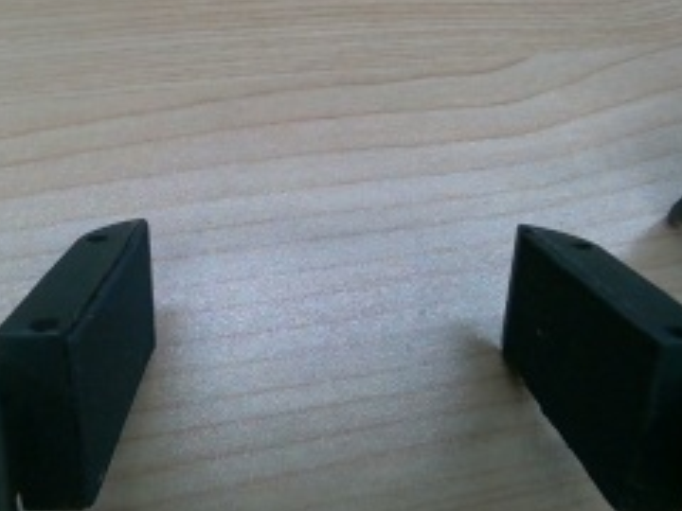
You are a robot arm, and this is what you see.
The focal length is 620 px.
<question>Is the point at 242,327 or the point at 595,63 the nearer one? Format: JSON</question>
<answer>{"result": "point at 242,327"}</answer>
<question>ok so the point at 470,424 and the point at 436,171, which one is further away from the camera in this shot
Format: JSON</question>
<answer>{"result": "point at 436,171"}</answer>
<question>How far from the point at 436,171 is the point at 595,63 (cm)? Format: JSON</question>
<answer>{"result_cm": 5.3}</answer>
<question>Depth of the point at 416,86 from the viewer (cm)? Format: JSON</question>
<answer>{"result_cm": 14.3}</answer>
